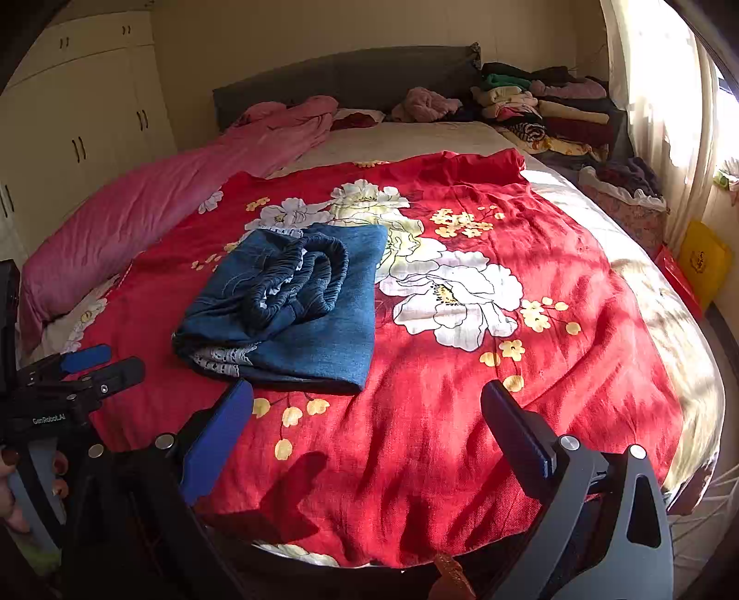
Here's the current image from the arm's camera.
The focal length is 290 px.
Which is closest to the camera between the spot at (160, 208) and the red flowered bedspread at (539, 377)?
The red flowered bedspread at (539, 377).
Which is closest to the camera between the spot at (160, 385) and the spot at (166, 339)?
The spot at (160, 385).
Which is closest to the camera between the spot at (367, 428) and the spot at (335, 298)?
The spot at (367, 428).
the camera and the spot at (239, 367) more than 40 centimeters apart?
No.
